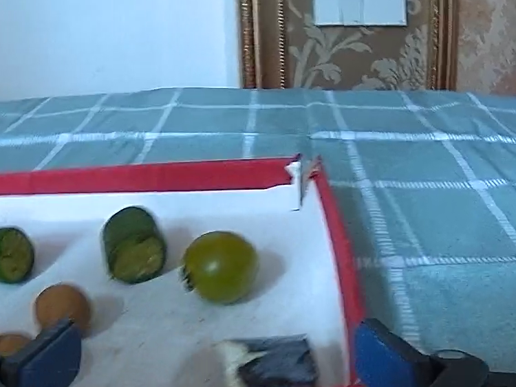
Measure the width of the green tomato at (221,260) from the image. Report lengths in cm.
3.5
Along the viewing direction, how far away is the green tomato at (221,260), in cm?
23.5
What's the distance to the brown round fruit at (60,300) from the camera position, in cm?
22.1
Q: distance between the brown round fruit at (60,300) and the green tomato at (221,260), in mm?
76
